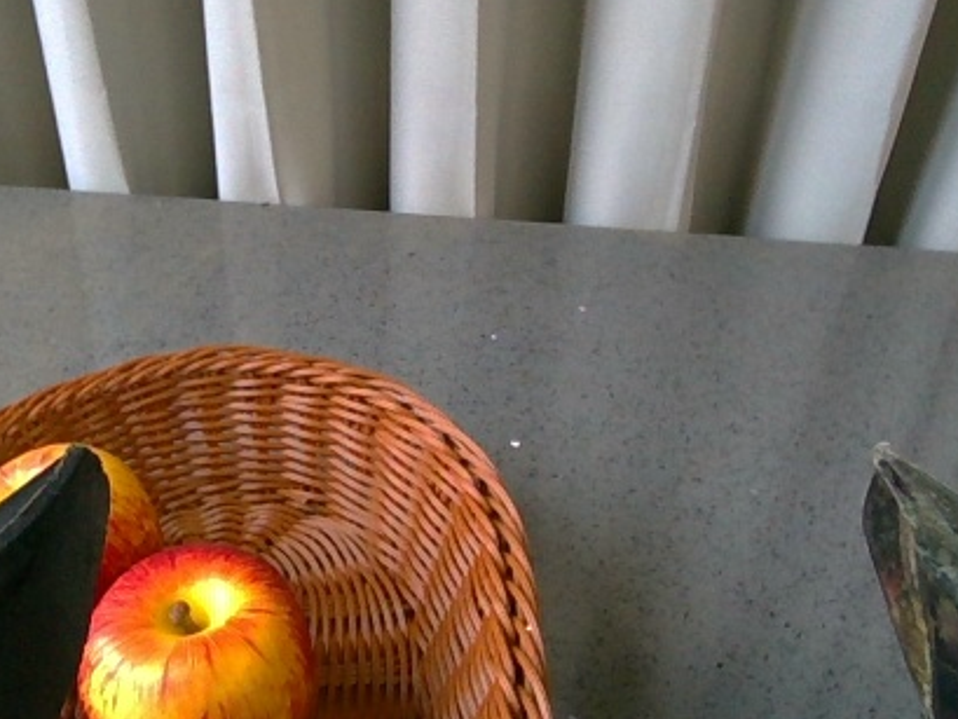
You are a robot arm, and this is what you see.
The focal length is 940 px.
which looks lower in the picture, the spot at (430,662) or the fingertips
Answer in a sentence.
The spot at (430,662) is lower in the picture.

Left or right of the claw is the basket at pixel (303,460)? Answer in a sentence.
For alignment with the basket at pixel (303,460), the direction of travel is left.

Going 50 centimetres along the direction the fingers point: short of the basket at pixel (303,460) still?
Nope

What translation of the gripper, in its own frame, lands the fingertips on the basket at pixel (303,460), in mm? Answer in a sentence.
In the gripper frame, the offset from the fingertips to the basket at pixel (303,460) is 47 millimetres to the left, 202 millimetres down and 238 millimetres forward.

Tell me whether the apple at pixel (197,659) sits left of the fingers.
Yep

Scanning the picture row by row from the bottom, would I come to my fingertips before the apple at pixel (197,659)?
Nope.

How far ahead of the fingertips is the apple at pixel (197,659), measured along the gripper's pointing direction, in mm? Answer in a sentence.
The remaining forward travel before the fingers are even with the apple at pixel (197,659) is 98 millimetres.

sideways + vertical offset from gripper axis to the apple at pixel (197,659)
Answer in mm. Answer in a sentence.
The sideways and vertical offset from the gripper's axis to the apple at pixel (197,659) is 64 millimetres to the left and 155 millimetres down.

